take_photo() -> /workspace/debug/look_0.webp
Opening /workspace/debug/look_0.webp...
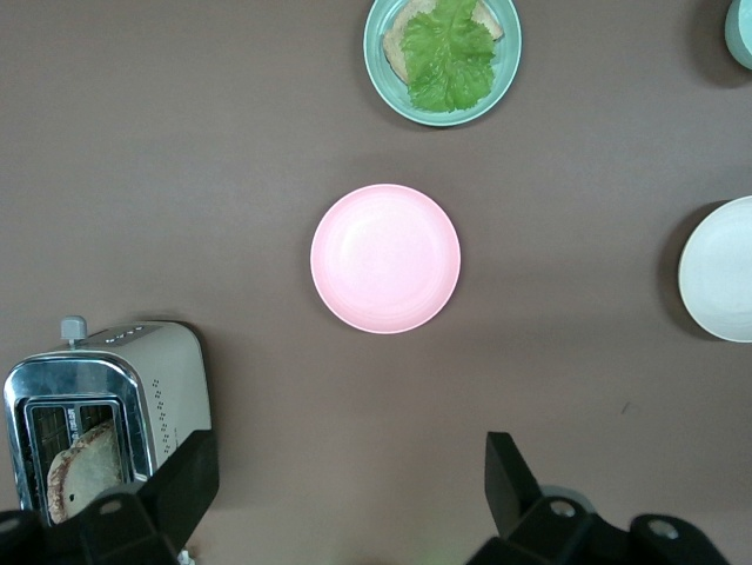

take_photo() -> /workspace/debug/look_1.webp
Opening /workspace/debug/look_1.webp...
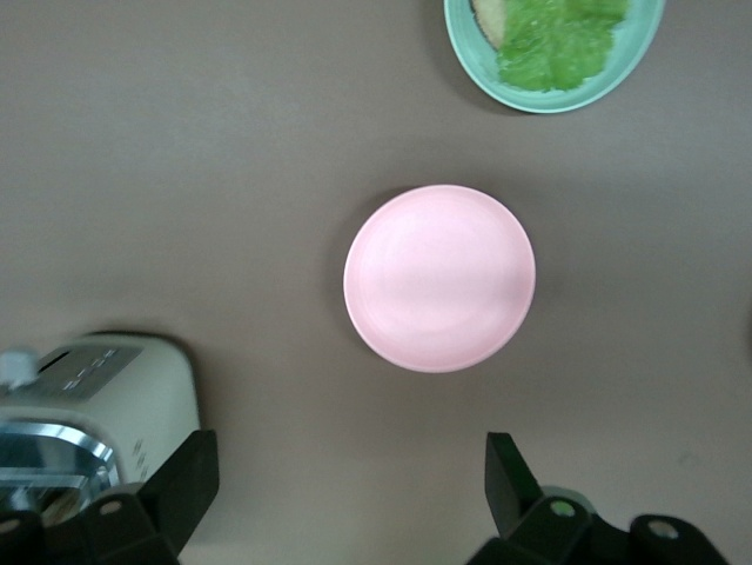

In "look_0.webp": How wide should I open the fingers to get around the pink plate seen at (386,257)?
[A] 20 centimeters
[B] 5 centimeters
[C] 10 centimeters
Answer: A
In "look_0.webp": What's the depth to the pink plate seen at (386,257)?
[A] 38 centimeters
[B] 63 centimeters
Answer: B
